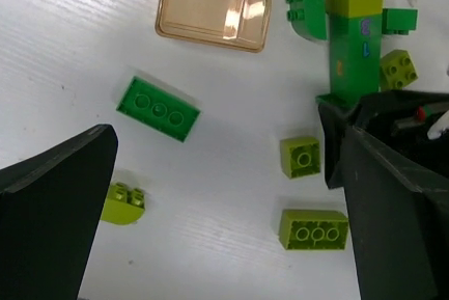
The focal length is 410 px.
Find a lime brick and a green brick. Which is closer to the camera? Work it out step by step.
Lime brick: pixel (343, 4), depth ≈ 33.9 cm
Green brick: pixel (306, 229), depth ≈ 38.8 cm
Depths: 33.9 < 38.8
Answer: lime brick
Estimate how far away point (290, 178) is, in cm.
37.2
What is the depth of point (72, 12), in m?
0.32
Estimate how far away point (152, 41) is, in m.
0.34
